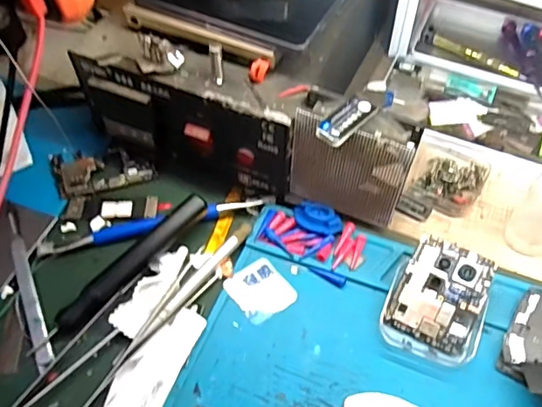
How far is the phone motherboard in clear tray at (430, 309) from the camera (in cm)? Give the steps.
Edge pixels: (459, 246), (420, 356)
Real size across the line of sight ≈ 7.6 cm
Size in the image = √((459 - 420)² + (356 - 246)²) = 117 px
Focal length ≈ 510 px
Depth = focal length × real size / size in the image = 510 × 7.6 / 117 = 33.1 cm
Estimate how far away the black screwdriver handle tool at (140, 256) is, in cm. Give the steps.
Edge pixels: (55, 332), (202, 198)
Real size across the line of sight ≈ 13.3 cm
Size in the image = √((202 - 55)² + (332 - 198)²) = 199 px
Depth = focal length × real size / size in the image = 510 × 13.3 / 199 = 34.1 cm
